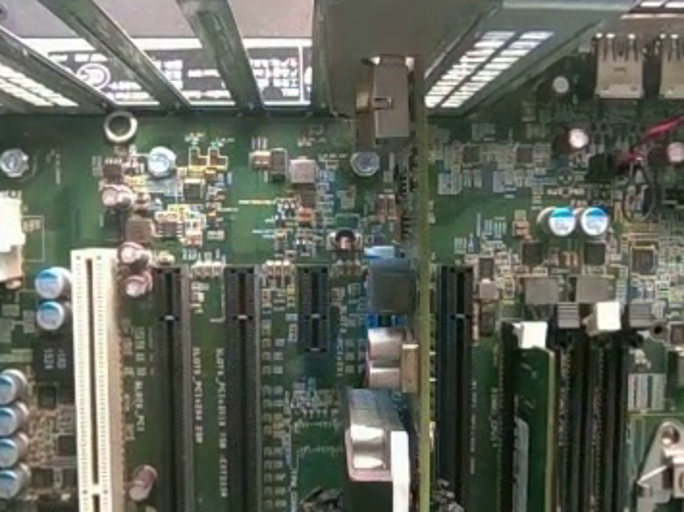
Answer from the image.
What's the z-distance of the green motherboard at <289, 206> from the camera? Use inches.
8.7 inches

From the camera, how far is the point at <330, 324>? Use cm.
22.1 centimetres

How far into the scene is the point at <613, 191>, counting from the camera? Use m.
0.223 metres

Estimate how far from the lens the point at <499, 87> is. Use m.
0.182 metres

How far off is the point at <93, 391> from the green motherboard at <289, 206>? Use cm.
7.6 centimetres

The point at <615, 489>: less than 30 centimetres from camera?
yes

